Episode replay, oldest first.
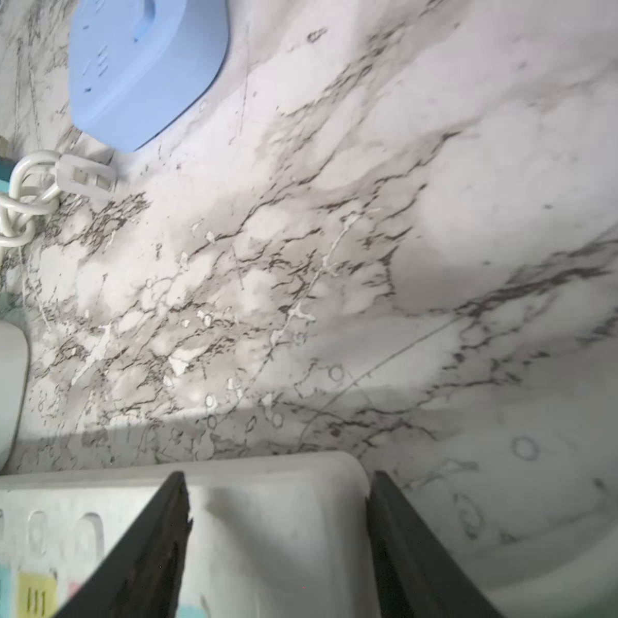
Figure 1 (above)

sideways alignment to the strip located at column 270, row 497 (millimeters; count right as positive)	-3
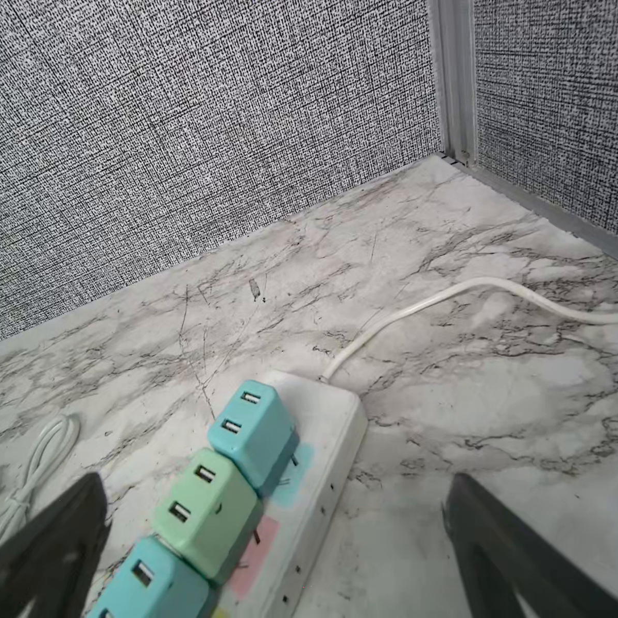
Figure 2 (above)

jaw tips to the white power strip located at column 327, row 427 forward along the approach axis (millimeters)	99
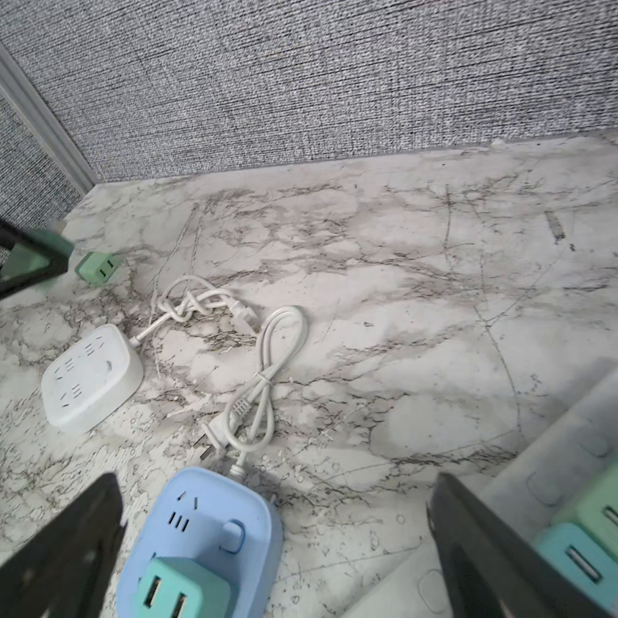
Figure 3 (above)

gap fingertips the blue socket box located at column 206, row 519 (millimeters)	187
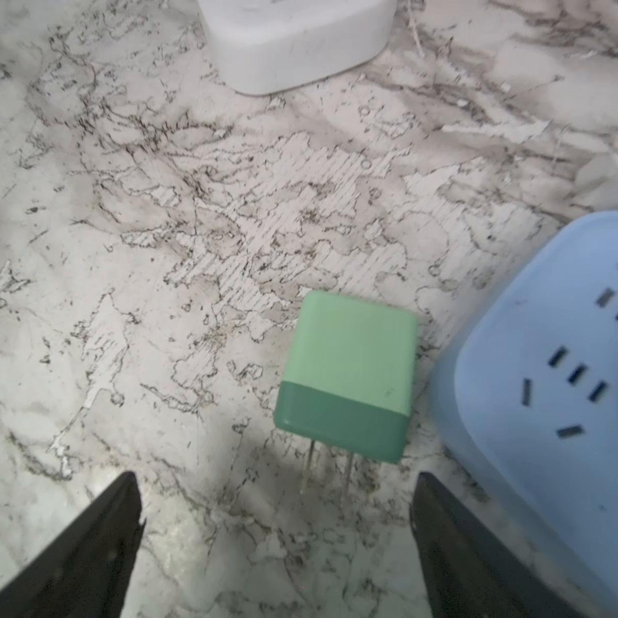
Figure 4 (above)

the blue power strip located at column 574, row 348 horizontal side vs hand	right
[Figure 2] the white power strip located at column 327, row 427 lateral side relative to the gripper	right
